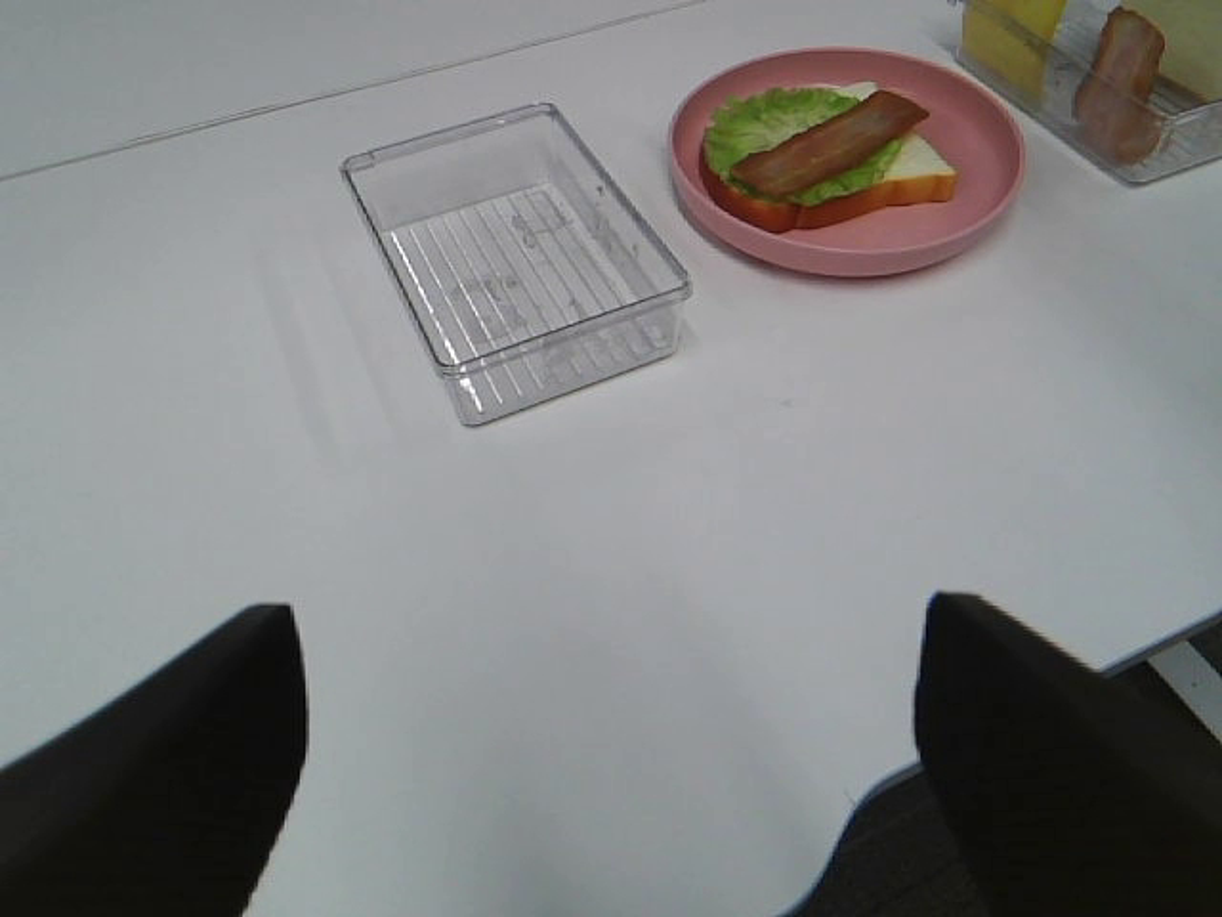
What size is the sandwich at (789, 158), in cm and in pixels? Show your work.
True size ≈ 13.1 cm
Edges: (703, 177), (914, 132)
Apparent size = √((914 - 703)² + (177 - 132)²) = 216 px
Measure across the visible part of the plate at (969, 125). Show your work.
True size ≈ 20.4 cm
Edges: (671, 162), (1024, 162)
Apparent size = 1024 - 671 = 353 px
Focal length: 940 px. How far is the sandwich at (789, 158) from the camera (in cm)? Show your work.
Distance = focal length · true size / apparent size = 940 · 13.1 / 216 = 57.0 cm
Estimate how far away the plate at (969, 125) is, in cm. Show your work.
Distance = focal length · true size / apparent size = 940 · 20.4 / 353 = 54.3 cm
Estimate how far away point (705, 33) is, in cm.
71.8
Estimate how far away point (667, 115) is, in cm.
64.8
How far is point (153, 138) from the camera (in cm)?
65.3
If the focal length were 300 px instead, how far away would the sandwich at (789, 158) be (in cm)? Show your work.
Distance = focal length · true size / apparent size = 300 · 13.1 / 216 = 18.2 cm
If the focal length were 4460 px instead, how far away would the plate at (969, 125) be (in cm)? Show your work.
Distance = focal length · true size / apparent size = 4460 · 20.4 / 353 = 257.7 cm
